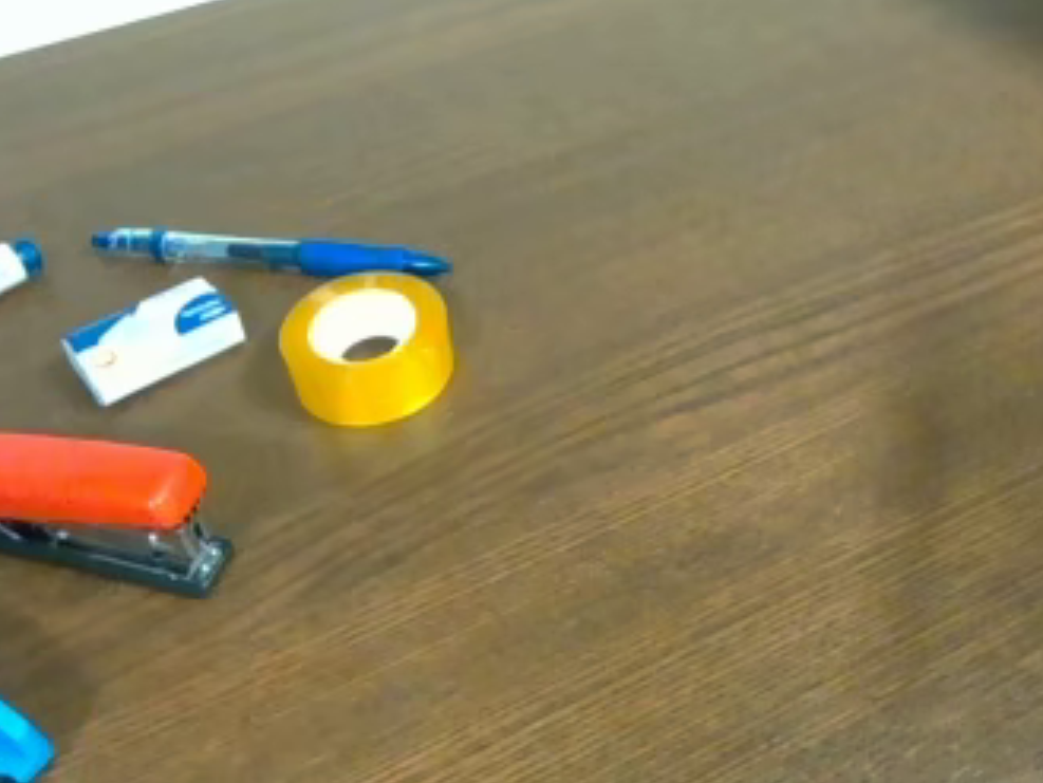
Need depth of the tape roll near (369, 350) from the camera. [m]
I'd say 0.327 metres.
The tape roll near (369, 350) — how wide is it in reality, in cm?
Around 5.1 centimetres across.
